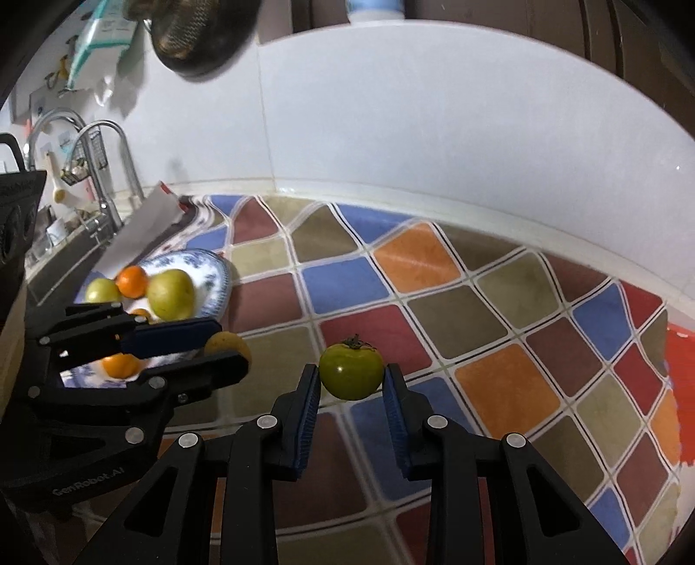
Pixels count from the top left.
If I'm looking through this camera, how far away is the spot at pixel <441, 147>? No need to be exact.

~22cm

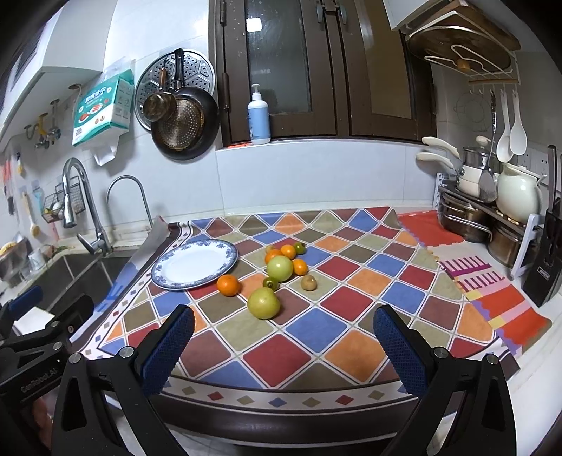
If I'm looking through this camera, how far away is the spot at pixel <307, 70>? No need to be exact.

~53cm

